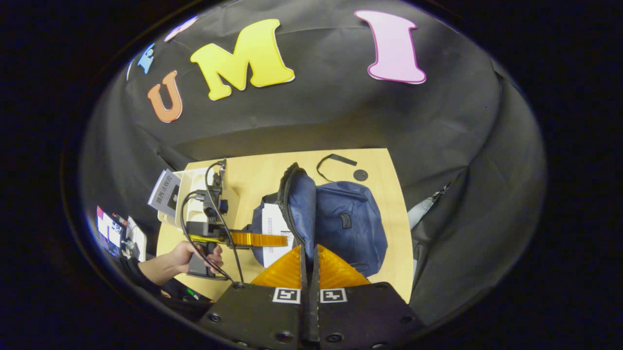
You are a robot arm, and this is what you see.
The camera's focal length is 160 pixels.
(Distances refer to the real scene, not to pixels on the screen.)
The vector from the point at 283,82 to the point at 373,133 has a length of 37.5 cm.
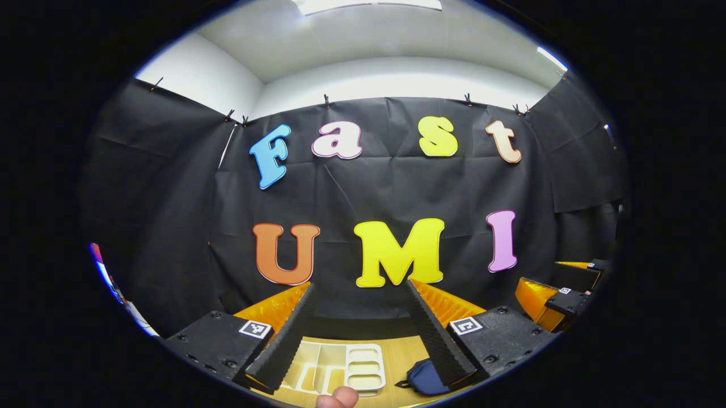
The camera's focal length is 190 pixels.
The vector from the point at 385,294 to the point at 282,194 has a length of 55.4 cm.
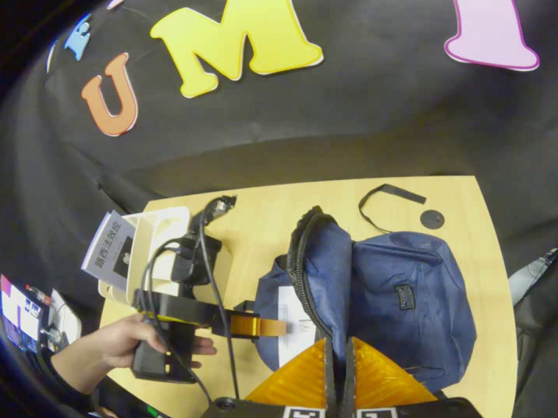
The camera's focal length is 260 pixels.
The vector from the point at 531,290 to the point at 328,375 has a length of 113.3 cm.
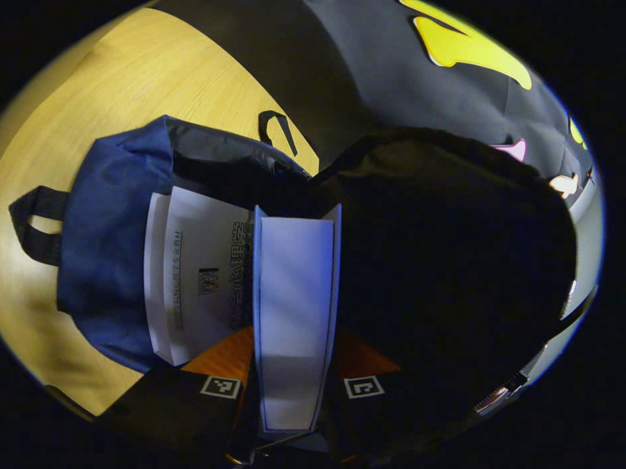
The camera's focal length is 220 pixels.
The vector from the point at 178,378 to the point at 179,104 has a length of 29.7 cm.
